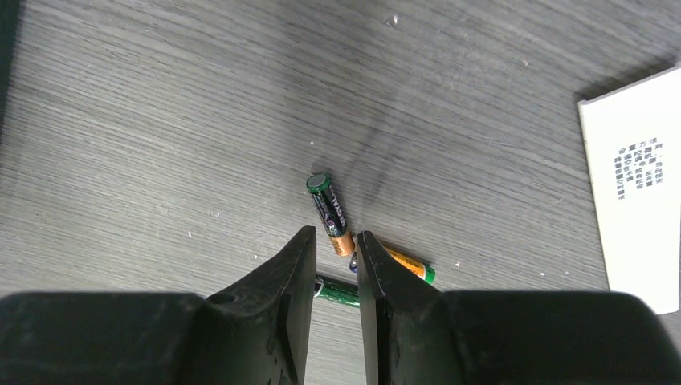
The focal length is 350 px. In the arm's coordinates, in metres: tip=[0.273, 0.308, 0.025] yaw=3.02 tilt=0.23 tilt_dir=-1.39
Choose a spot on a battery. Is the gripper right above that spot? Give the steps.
Battery: at (318, 184)
Spot straight below the gripper: (336, 226)
Gap right in the picture ≈ -0.007 m
Gap up in the picture ≈ 0.022 m
Picture right, in the arm's axes = (cos(yaw), sin(yaw)) = (cos(3.02), sin(3.02)) = (-0.993, 0.121)
Picture up, in the arm's axes = (-sin(yaw), cos(yaw)) = (-0.121, -0.993)
Move = gap right * picture right + gap up * picture up = -0.007 * (-0.993, 0.121) + 0.022 * (-0.121, -0.993) = (0.004, -0.023) m
Goal = tip + move = (0.273, 0.308) + (0.004, -0.023) = (0.277, 0.285) m
Distance to move = sqrt(0.004^2 + (-0.023)^2) = 0.023 m
Lined up (within 0.02 m)? 0.023 >= 0.02, so no
